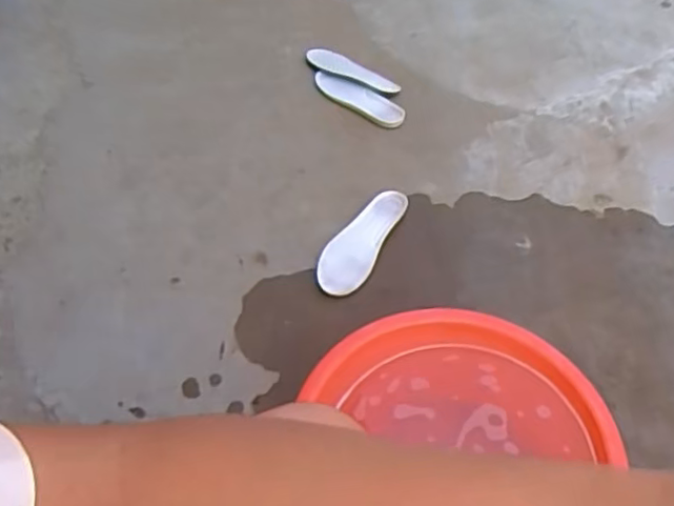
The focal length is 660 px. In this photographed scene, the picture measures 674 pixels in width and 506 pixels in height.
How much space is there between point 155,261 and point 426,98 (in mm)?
628

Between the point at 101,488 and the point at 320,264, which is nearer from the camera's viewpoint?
the point at 101,488

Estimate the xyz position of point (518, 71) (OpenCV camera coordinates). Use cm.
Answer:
(38.8, -38.7, 137.8)

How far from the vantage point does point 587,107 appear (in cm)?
128.8

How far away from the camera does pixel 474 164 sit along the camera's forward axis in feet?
3.885

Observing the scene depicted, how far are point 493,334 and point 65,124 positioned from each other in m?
0.988

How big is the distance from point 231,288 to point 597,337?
0.547m

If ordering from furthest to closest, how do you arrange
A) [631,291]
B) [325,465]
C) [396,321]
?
[631,291] → [396,321] → [325,465]

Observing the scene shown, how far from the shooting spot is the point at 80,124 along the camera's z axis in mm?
1342

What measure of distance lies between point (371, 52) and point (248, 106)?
30.7cm

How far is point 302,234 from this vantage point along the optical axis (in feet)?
3.594

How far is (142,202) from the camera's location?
46.29 inches

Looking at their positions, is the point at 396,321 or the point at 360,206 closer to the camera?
the point at 396,321

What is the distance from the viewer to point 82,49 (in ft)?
5.556

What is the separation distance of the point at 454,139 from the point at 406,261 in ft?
1.051

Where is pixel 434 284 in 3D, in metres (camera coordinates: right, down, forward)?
(0.152, 0.048, 1.012)

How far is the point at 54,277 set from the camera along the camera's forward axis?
1064 millimetres

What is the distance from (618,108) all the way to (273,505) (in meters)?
1.231

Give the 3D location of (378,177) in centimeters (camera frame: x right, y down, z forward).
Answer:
(7.4, -13.5, 116.2)

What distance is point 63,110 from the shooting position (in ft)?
4.556

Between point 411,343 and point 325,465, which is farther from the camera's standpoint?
point 411,343

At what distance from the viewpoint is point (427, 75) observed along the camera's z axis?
139.1 centimetres

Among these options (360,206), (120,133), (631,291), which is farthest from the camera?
(120,133)
